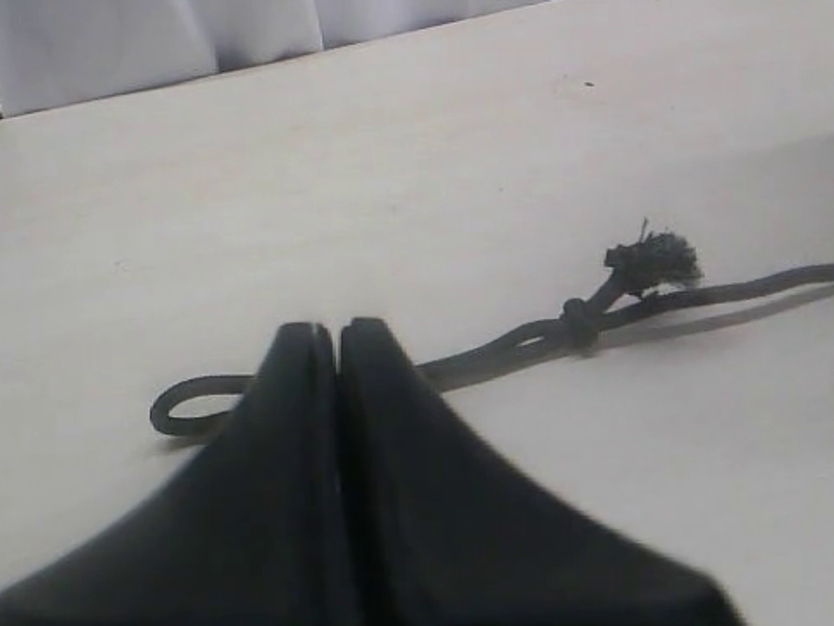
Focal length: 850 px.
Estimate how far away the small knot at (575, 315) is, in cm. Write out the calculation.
True size: about 2.3 cm
Edges: (568, 300), (590, 345)
Size in pixels = sqrt((590 - 568)^2 + (345 - 300)^2) = 50 px
Distance from the camera = focal length * true size / size in pixels = 850 * 2.3 / 50 = 39.1 cm
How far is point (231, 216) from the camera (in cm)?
50.7
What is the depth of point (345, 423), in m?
0.097
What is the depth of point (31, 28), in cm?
65.9
